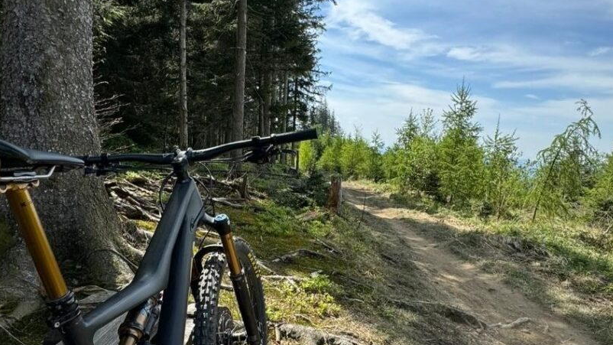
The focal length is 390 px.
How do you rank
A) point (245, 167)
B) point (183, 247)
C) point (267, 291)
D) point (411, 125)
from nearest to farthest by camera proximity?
point (183, 247), point (267, 291), point (245, 167), point (411, 125)

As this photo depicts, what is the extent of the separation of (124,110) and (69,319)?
19432mm

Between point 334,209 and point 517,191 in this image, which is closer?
point 334,209

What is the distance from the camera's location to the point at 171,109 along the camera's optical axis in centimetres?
2034

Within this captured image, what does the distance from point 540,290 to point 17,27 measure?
970 centimetres

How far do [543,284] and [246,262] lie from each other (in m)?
8.54

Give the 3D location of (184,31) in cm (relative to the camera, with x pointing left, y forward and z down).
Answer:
(479, 1513, -554)

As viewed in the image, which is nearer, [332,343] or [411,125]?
[332,343]

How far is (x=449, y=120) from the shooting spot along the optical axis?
61.7 ft

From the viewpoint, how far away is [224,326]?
2312 millimetres

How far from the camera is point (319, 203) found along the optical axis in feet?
41.0

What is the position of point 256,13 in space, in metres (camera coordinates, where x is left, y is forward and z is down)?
(2.06, 15.81, -6.57)

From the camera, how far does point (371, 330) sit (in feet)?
15.3

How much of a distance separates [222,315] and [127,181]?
637 centimetres

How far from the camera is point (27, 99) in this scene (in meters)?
3.43

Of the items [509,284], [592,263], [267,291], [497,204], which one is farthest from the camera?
[497,204]

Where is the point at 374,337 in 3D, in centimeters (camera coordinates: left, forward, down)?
(-79, 449, 191)

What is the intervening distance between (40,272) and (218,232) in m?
1.07

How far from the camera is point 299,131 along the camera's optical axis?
193cm

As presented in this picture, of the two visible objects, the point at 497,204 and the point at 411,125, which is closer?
the point at 497,204

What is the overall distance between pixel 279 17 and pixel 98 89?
9063mm

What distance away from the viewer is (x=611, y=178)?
1939cm

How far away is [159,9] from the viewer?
1907 centimetres
